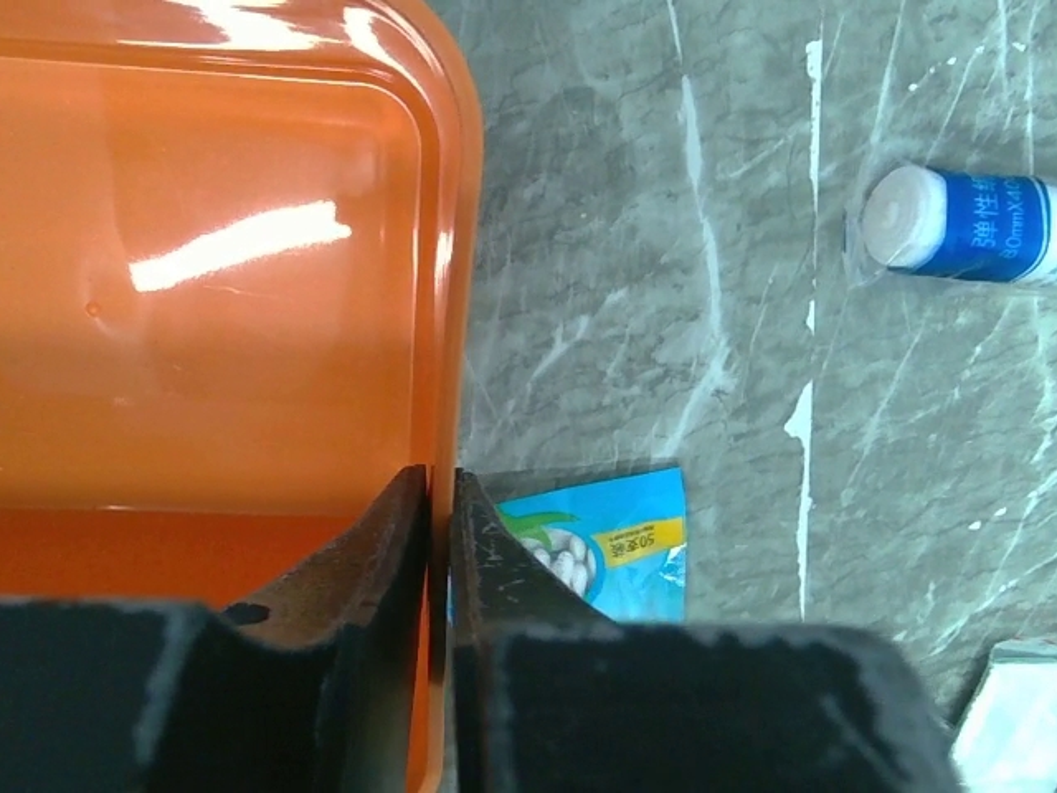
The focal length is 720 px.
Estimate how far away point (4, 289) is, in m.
0.218
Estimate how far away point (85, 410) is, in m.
0.232
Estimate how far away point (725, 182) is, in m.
0.226
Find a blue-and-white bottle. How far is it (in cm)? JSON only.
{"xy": [1018, 228], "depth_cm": 20.5}
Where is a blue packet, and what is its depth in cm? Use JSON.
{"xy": [595, 546], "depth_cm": 25.3}
